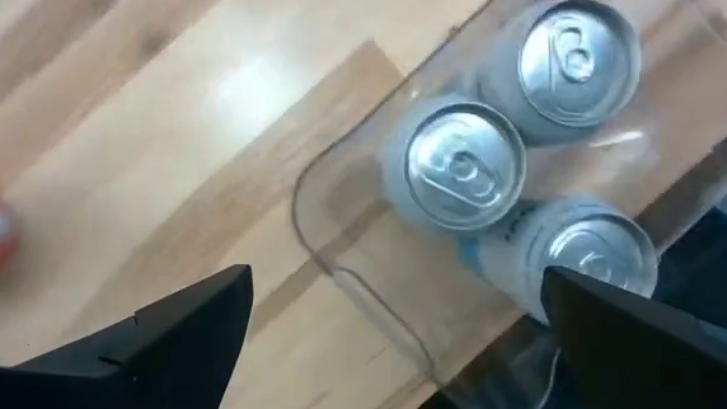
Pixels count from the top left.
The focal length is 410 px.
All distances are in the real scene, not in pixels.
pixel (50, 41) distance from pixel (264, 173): 17.1 centimeters
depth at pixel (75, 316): 29.6 centimeters
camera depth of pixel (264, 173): 29.5 centimeters
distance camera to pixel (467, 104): 17.5 centimeters
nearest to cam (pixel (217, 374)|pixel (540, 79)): pixel (217, 374)
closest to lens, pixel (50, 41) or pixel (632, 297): pixel (632, 297)
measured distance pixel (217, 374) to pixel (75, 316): 28.1 centimeters
